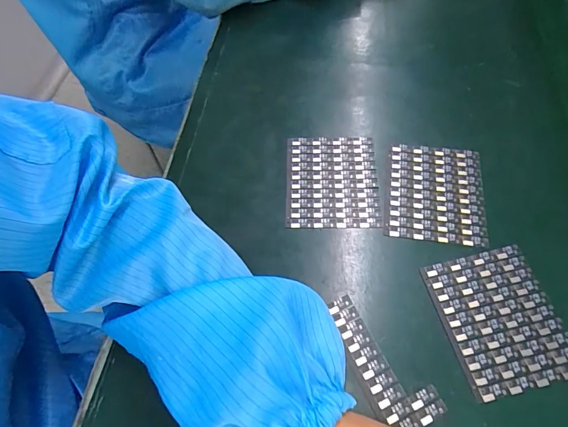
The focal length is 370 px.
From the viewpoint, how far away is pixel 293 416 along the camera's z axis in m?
0.186

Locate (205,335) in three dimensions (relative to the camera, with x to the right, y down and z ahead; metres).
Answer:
(-0.044, 0.068, 0.207)

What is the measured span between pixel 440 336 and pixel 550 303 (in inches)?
3.51

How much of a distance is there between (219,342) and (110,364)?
0.125m

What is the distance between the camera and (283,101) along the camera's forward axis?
1.290 feet

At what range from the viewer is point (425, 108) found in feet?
1.254

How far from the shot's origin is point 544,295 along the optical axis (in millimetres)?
282

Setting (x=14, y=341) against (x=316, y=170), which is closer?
(x=14, y=341)

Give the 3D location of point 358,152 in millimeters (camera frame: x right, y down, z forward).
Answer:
(72, -59, 356)

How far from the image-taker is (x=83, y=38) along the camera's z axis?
613 mm

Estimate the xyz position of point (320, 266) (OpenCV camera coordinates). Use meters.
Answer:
(0.030, 0.044, 0.304)

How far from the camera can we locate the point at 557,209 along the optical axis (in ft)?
1.063

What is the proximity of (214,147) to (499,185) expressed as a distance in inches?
10.73

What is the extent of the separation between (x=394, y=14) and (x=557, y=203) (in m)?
0.310

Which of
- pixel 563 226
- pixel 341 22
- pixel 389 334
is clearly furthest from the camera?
pixel 341 22

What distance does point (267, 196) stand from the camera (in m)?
0.339

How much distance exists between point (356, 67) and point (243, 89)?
0.131 metres

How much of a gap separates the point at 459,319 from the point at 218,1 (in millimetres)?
461

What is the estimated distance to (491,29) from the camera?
0.432 meters

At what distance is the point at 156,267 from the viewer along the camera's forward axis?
0.233 m

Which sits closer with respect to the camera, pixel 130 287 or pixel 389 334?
pixel 130 287

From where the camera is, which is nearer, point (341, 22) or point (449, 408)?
point (449, 408)

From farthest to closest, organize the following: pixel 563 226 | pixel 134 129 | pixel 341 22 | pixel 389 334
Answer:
pixel 134 129 → pixel 341 22 → pixel 563 226 → pixel 389 334
